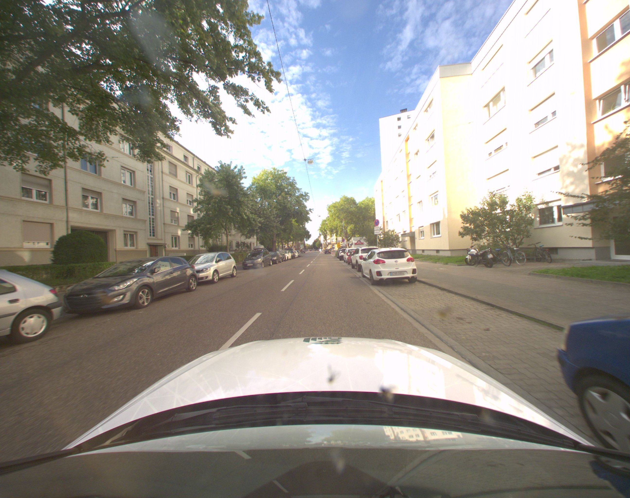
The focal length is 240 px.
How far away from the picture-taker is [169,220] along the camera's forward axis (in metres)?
28.5

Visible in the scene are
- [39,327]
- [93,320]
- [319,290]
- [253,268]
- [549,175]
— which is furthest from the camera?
[253,268]

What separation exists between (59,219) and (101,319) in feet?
57.7

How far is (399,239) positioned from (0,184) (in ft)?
115

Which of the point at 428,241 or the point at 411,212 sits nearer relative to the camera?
the point at 428,241

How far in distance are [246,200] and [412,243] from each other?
20.6 m

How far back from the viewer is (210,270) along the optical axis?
11421 mm

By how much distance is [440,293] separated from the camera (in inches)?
278

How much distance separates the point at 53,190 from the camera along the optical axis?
642 inches

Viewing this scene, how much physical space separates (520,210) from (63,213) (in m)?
29.9

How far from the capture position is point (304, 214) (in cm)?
4508

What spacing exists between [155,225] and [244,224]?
36.7ft

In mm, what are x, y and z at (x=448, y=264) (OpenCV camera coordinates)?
(7890, 1053, 14438)

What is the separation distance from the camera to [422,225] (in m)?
25.6

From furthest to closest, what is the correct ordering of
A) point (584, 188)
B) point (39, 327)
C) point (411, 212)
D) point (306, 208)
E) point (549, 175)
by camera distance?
point (306, 208) → point (411, 212) → point (549, 175) → point (584, 188) → point (39, 327)

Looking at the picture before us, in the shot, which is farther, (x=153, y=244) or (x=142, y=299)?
(x=153, y=244)

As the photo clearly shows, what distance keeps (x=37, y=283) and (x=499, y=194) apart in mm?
19021

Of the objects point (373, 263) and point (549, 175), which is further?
point (549, 175)

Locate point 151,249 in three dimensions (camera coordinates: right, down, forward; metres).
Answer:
(-18.58, 0.23, 26.09)

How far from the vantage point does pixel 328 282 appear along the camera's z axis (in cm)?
1055

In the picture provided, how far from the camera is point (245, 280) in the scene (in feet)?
37.9

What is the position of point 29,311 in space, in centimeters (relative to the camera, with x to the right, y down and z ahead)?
(-524, 115, 427)

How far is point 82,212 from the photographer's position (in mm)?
18238
